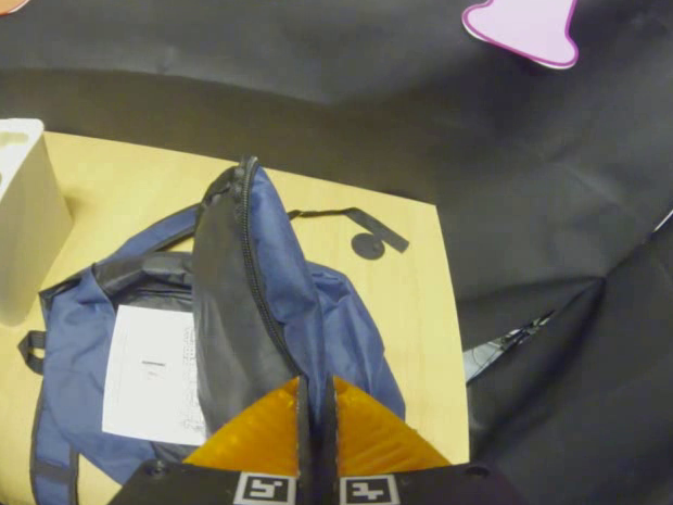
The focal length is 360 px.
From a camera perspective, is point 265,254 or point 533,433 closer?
point 265,254

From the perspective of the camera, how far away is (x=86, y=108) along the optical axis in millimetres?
528

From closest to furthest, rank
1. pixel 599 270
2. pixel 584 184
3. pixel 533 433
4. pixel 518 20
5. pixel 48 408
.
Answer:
1. pixel 48 408
2. pixel 518 20
3. pixel 584 184
4. pixel 599 270
5. pixel 533 433

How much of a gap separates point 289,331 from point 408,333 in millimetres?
356

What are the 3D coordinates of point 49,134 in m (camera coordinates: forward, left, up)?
(0.585, 0.655, 0.318)

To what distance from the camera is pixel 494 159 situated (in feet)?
1.752

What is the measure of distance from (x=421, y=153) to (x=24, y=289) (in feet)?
2.090

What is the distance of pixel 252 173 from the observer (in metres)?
0.163

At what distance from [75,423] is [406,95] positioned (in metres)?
0.625

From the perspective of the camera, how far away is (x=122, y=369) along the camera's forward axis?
1.027ft

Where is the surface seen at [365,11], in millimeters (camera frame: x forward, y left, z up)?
(365, -44, 354)

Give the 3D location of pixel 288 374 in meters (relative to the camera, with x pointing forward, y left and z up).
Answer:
(0.140, 0.019, -0.057)

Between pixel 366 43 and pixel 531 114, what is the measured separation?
0.266 metres

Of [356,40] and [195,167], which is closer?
[356,40]

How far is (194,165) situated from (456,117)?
0.460 metres

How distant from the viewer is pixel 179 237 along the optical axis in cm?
46.9

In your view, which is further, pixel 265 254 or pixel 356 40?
pixel 356 40

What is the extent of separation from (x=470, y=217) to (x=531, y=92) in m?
0.305

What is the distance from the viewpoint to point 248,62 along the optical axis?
0.443 m

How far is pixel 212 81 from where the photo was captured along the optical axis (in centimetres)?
47.1

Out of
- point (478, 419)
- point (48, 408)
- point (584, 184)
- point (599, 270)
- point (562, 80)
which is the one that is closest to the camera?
point (48, 408)

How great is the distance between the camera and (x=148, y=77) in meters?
0.466

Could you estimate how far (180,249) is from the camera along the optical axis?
469 millimetres
